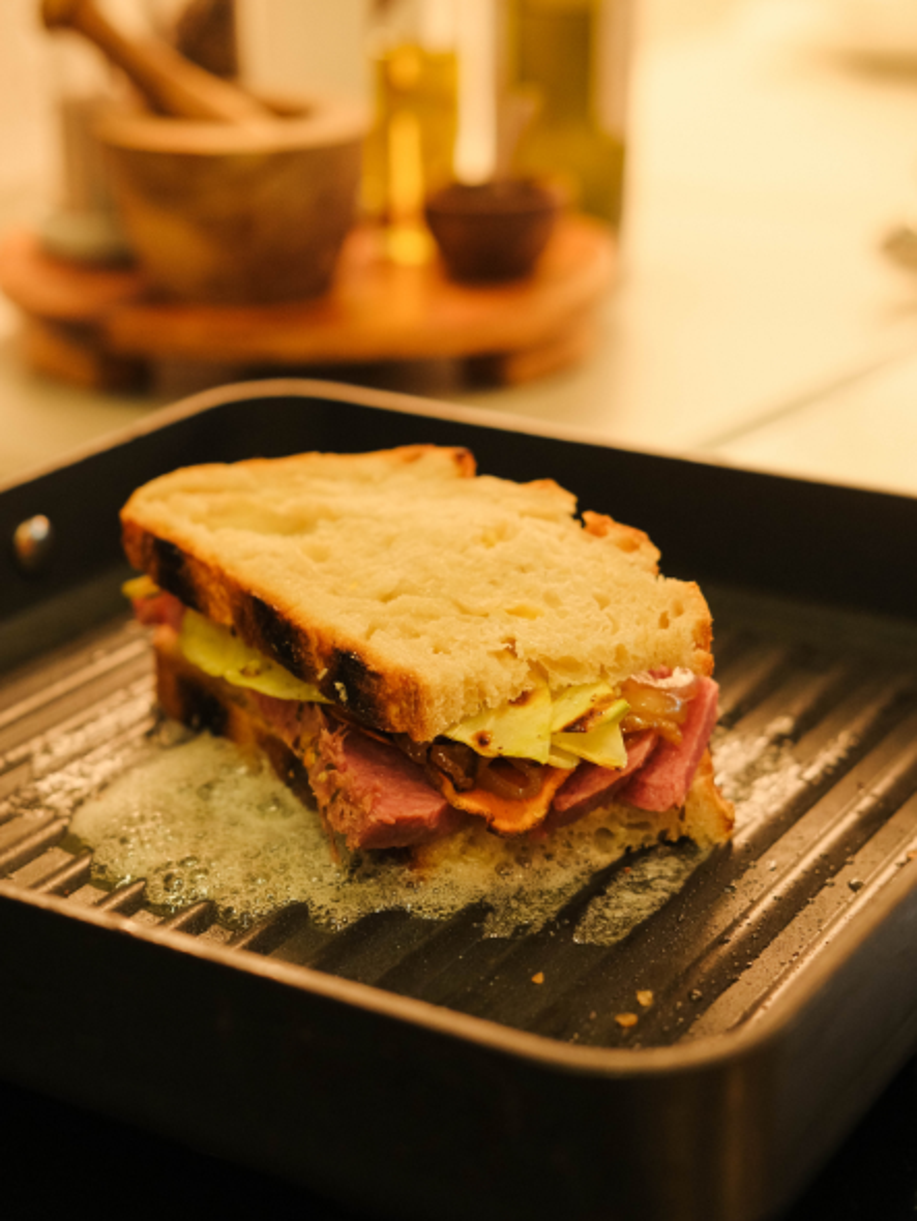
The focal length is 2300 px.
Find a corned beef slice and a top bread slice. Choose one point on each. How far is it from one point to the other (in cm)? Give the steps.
Corned beef slice: pixel (377, 793), depth ≈ 47.6 cm
Top bread slice: pixel (412, 578), depth ≈ 51.5 cm
Difference across the image ≈ 4.6 cm
Depth difference = 51.5 − 47.6 = 3.9 cm
Straight-line distance = √(difference across the image² + depth difference²) = √(4.6² + 3.9²) = 6.0 cm
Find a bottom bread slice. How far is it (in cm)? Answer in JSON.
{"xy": [466, 832], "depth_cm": 48.2}
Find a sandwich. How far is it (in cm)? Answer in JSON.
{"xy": [429, 648], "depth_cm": 48.5}
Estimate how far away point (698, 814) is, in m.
0.486
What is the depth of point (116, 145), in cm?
68.5
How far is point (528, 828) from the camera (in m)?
0.473
